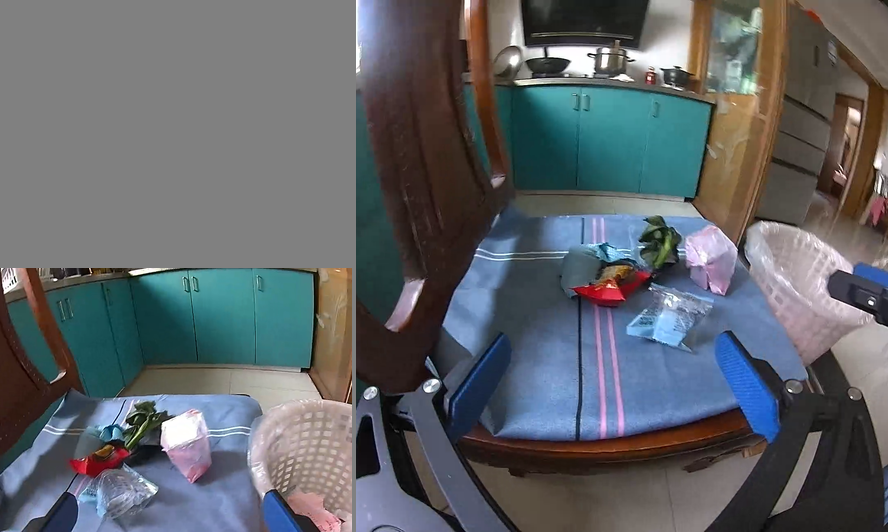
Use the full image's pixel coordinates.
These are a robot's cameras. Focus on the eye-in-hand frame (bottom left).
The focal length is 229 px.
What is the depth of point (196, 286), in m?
1.262
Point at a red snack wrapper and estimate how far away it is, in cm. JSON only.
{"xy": [97, 465], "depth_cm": 31.5}
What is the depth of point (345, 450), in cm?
32.2
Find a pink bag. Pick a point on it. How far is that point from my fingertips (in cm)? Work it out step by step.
Where the fingertips would meet: at (173, 492), depth: about 12.9 cm
Pink bag: at (188, 450), depth: about 28.0 cm
Forward = object depth - fingertip depth = 28.0 - 12.9 = 15.1 cm
Right of the fingertips: about 1.9 cm
Down from the fingertips: about -1.1 cm
Total distance = sqrt(forward^2 + right^2 + down^2) = sqrt(15.1^2 + 1.9^2 + (-1.1)^2) = 15.3 cm
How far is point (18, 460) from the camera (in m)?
0.389
